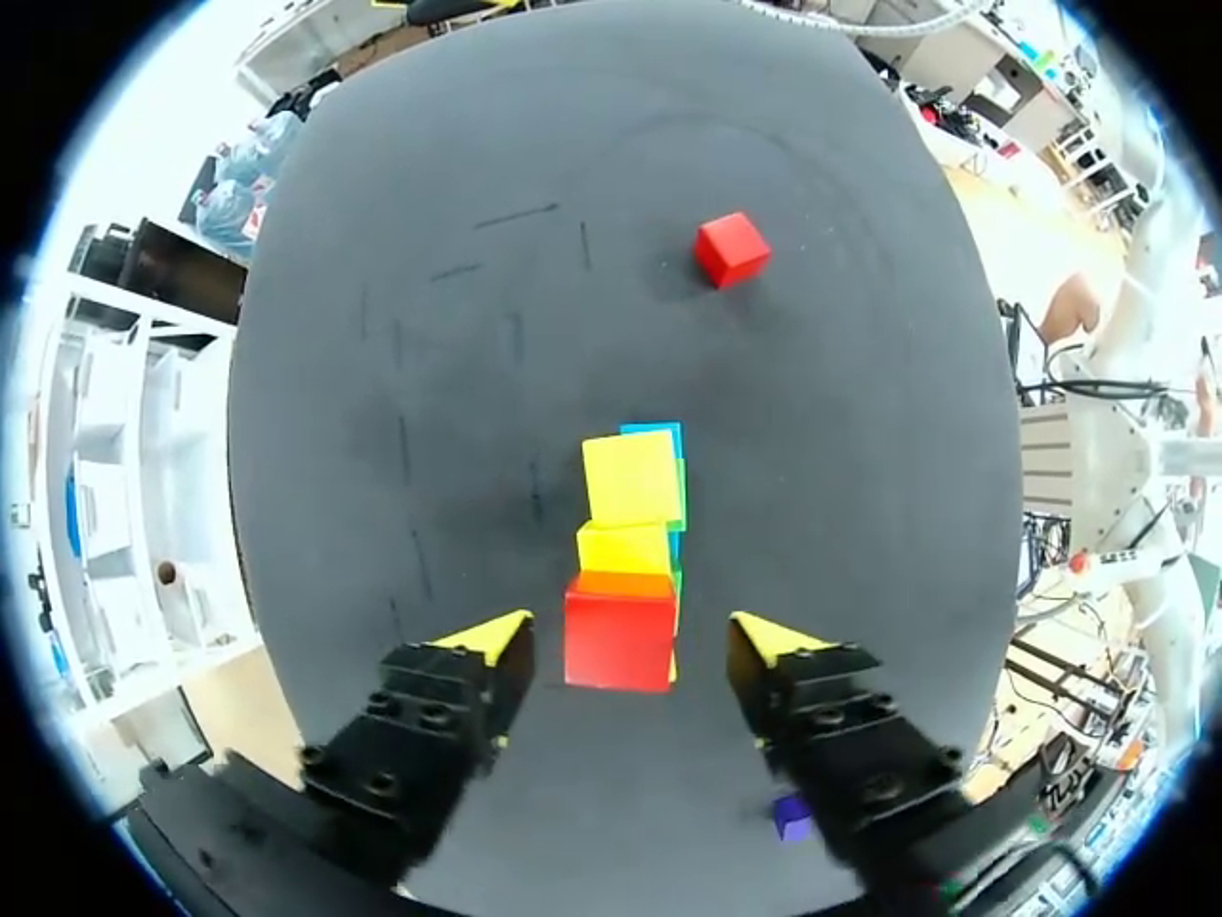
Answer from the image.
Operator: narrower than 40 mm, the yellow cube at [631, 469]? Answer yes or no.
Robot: Yes.
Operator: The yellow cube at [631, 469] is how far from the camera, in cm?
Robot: 13.2 cm from the camera.
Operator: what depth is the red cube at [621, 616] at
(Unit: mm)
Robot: Roughly 104 mm.
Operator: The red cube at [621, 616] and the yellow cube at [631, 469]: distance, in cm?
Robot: Straight line: 4.9 cm.
